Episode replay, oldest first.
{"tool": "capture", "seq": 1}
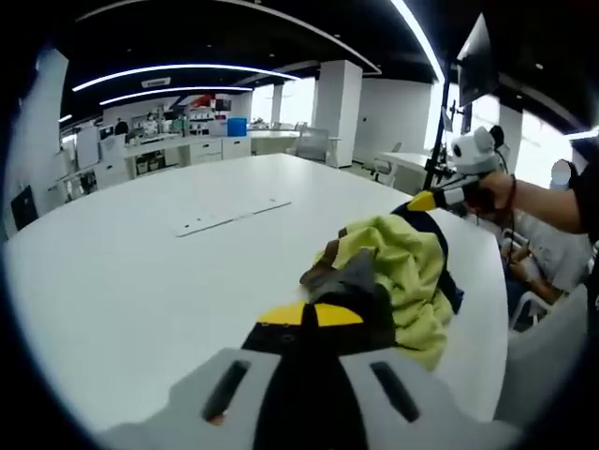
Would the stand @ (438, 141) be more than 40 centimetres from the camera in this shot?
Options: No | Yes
Yes

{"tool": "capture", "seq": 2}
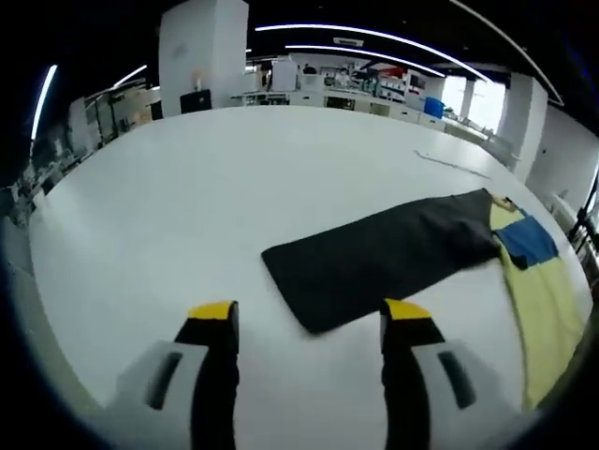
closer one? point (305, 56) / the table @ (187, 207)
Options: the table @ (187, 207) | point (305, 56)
the table @ (187, 207)

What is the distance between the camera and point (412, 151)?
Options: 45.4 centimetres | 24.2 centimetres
45.4 centimetres

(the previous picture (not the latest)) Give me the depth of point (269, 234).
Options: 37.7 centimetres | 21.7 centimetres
37.7 centimetres

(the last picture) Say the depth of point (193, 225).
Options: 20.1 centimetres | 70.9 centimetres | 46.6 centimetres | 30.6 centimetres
20.1 centimetres

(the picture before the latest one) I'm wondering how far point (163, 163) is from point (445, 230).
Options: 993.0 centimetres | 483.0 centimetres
483.0 centimetres

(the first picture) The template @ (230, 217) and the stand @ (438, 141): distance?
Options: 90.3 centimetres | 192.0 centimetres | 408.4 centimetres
90.3 centimetres

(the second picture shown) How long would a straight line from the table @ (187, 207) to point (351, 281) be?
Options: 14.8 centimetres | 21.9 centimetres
21.9 centimetres

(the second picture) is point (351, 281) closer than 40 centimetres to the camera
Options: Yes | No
Yes

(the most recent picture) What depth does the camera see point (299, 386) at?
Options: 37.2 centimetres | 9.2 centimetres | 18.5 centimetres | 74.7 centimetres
9.2 centimetres

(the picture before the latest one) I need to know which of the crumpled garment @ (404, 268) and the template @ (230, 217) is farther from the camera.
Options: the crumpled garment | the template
the template

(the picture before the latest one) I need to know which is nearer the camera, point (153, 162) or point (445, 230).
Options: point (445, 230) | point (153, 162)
point (445, 230)

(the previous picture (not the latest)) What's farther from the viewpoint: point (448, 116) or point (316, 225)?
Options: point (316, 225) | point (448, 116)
point (448, 116)

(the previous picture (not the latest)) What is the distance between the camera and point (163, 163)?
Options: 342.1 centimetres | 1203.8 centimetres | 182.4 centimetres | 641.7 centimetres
342.1 centimetres

